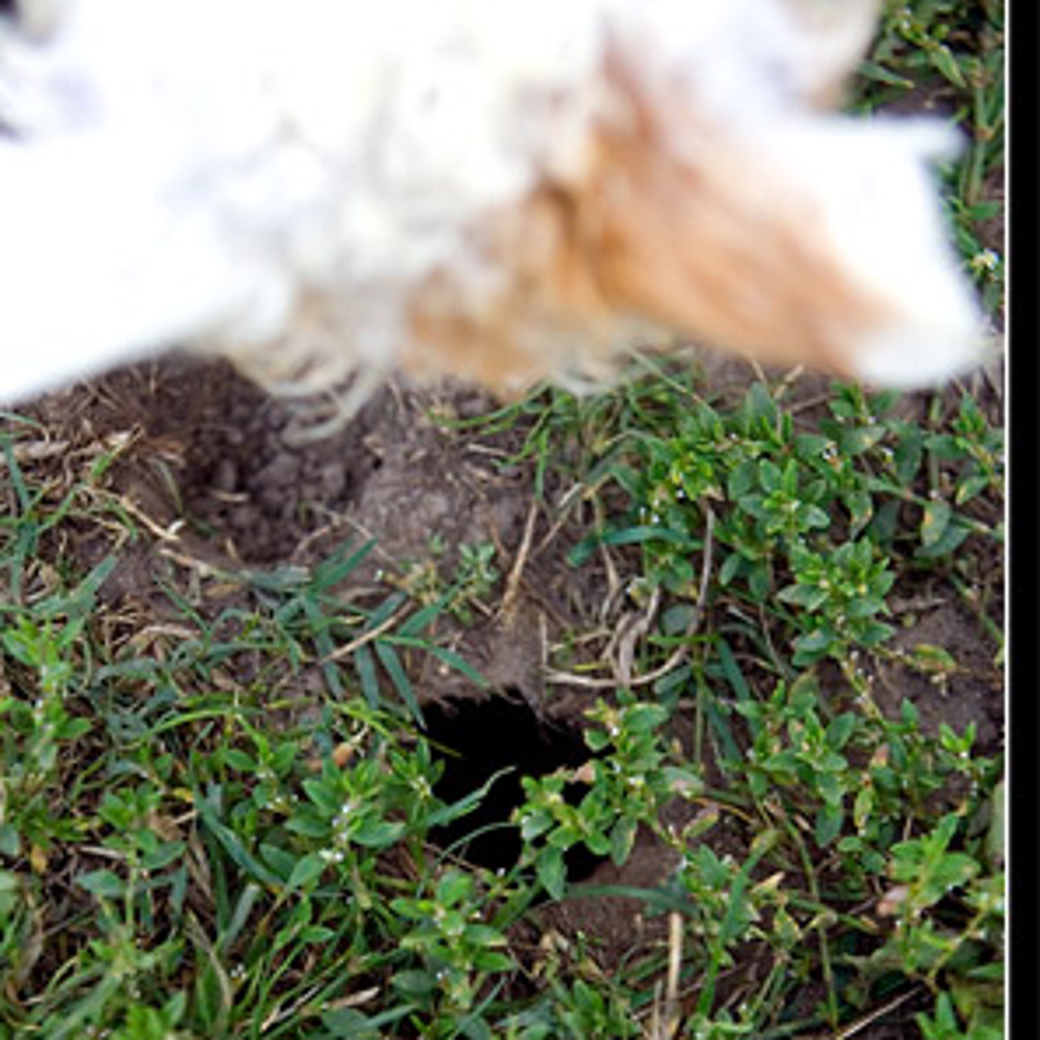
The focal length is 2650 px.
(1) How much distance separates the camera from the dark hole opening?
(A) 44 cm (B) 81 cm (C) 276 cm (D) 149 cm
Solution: B
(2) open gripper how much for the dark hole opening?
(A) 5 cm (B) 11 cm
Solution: A
